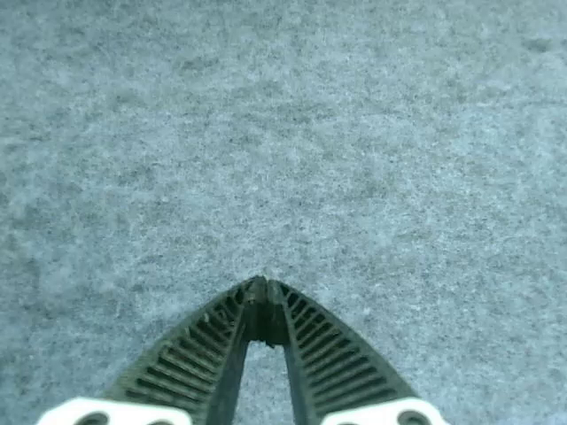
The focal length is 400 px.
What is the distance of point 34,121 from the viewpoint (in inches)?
7.00

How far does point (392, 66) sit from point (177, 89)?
0.105m

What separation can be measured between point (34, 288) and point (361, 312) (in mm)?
125

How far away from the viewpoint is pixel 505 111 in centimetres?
19.4

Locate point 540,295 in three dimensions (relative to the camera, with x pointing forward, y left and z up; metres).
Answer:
(0.161, -0.099, -0.033)

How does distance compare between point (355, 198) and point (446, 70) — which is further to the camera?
point (446, 70)

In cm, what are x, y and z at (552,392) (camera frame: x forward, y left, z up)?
(14.8, -9.6, -6.7)

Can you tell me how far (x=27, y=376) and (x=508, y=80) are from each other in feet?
0.805

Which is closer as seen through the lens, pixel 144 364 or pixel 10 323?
pixel 144 364

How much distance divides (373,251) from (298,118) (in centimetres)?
7.1

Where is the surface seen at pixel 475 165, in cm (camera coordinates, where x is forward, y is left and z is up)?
(18.1, -8.2, 2.2)

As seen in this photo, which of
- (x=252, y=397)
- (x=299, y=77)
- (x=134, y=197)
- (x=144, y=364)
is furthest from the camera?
(x=299, y=77)

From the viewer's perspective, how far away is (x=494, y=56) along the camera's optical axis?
0.207 meters

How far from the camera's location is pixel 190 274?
15.7 centimetres

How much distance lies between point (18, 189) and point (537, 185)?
223mm

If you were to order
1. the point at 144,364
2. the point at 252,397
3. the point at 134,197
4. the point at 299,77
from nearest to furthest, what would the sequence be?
the point at 144,364, the point at 252,397, the point at 134,197, the point at 299,77

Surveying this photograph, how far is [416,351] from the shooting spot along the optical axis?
0.499 feet

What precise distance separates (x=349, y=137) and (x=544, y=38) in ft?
0.416

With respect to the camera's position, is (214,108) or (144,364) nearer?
(144,364)

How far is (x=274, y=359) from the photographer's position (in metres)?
0.149

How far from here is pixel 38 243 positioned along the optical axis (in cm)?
15.9

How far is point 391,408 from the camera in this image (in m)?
0.077

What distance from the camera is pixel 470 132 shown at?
188 millimetres
